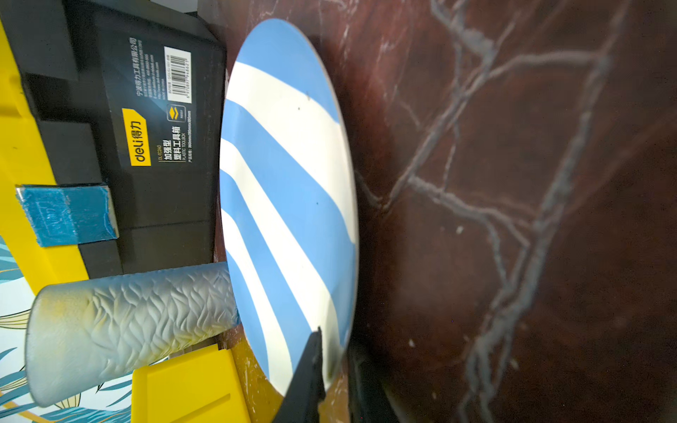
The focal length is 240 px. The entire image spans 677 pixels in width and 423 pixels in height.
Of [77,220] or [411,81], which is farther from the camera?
[77,220]

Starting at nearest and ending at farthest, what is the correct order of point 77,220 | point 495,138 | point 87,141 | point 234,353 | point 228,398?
point 495,138 < point 87,141 < point 77,220 < point 228,398 < point 234,353

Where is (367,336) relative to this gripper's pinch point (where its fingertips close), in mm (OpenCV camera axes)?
(15, -3, -2)

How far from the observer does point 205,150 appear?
0.27 m

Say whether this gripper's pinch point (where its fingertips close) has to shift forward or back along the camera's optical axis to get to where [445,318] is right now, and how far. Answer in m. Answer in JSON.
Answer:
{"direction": "back", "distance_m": 0.029}

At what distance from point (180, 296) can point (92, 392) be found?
754mm

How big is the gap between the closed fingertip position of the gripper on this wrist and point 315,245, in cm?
3.7

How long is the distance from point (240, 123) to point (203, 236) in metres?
0.22

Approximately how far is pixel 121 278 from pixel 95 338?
4.7 cm

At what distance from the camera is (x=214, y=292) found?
0.757ft

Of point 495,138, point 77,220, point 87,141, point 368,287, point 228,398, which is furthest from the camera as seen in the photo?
point 228,398

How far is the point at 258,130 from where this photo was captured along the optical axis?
0.15 metres

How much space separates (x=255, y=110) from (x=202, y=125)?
0.13 metres

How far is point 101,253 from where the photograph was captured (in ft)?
0.85

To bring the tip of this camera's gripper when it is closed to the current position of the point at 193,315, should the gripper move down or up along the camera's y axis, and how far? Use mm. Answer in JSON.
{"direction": "down", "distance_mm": 42}

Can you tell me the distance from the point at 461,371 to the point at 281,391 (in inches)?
4.39

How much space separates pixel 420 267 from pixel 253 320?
149 mm

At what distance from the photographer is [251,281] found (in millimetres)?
178

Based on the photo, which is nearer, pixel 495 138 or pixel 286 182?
pixel 495 138

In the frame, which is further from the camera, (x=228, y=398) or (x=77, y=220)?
(x=228, y=398)

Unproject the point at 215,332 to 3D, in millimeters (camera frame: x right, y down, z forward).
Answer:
(-116, 116, 236)

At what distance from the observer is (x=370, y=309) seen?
90mm

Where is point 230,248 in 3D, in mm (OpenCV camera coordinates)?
(-89, 34, 208)

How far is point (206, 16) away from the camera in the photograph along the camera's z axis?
0.950 feet

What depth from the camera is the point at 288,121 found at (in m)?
0.12

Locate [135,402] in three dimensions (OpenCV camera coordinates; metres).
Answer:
(-0.192, 0.179, 0.232)

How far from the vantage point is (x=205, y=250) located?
13.90 inches
